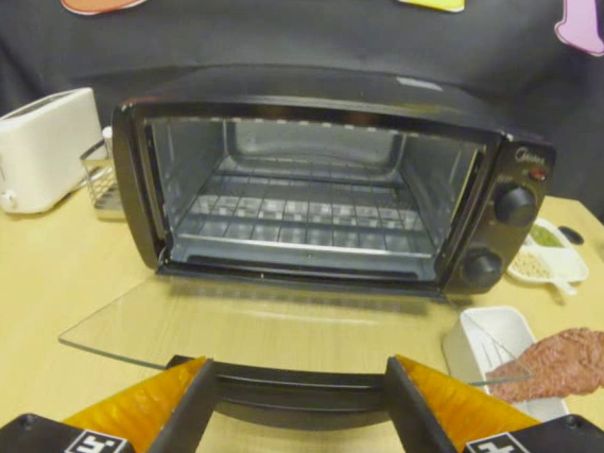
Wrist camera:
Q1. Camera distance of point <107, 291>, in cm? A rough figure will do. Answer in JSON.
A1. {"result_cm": 30}

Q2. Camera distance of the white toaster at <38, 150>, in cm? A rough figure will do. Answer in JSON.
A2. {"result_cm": 37}

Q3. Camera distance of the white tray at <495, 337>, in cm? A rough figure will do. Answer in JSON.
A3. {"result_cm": 26}

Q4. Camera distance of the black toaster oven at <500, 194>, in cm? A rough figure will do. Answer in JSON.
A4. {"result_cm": 23}

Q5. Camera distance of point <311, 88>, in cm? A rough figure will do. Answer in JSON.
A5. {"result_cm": 26}

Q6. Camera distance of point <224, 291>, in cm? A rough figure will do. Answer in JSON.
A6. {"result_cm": 32}

